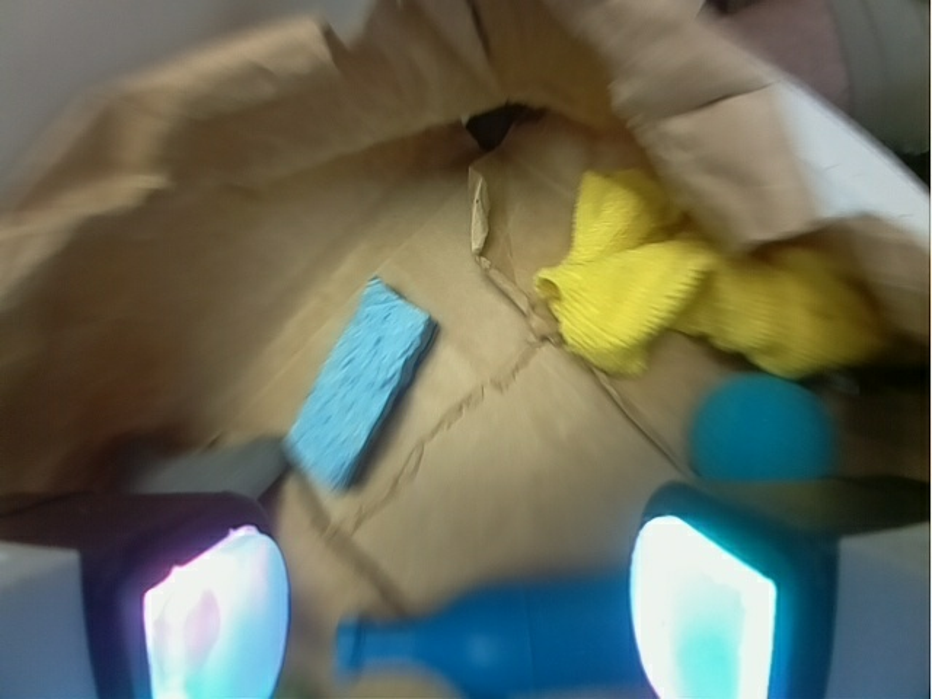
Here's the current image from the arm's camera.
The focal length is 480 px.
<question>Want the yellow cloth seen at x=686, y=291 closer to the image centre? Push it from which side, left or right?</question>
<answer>right</answer>
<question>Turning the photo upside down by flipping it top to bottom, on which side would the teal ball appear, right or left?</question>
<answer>right</answer>
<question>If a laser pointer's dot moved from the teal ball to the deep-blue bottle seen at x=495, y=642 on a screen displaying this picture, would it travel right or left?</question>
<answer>left</answer>
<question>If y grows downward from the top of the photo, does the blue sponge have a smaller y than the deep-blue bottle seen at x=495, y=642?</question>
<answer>yes</answer>
